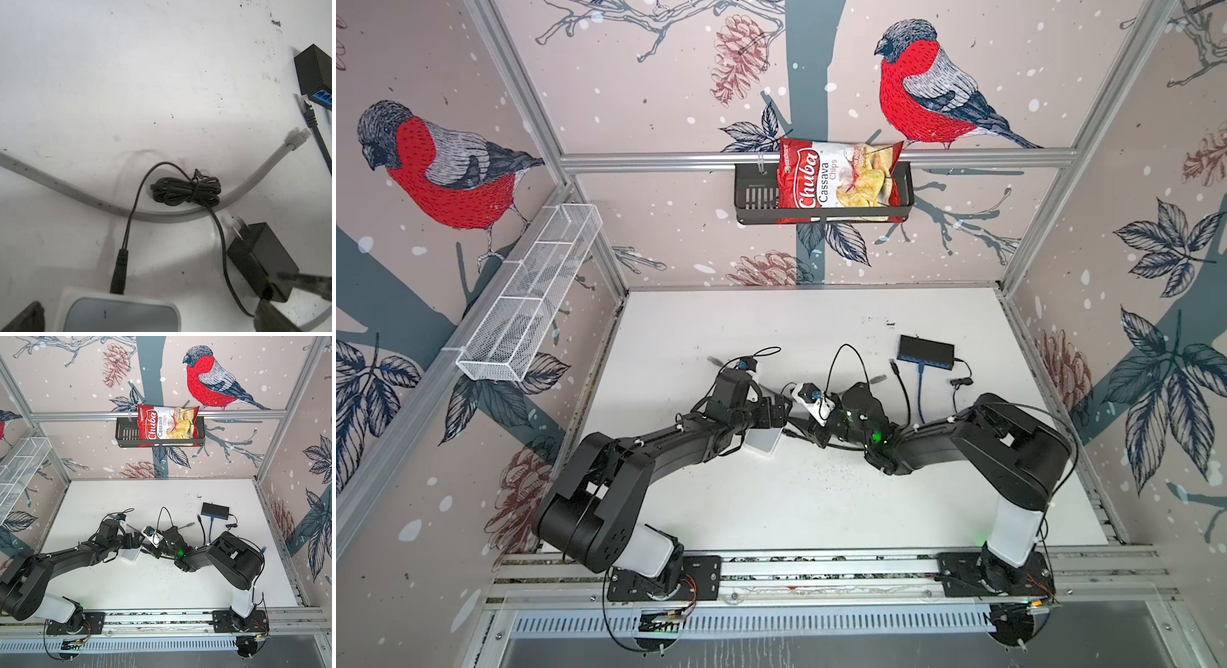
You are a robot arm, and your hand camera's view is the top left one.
[request] Under 0.2 metres from my fingertips to the black plug seen at (309, 114)? Write 1 for yes and 0 for no.
[reply] 0
[request] Under 0.3 metres from my fingertips to the switch seen at (330, 76)? Write 1 for yes and 0 for no.
[reply] 0
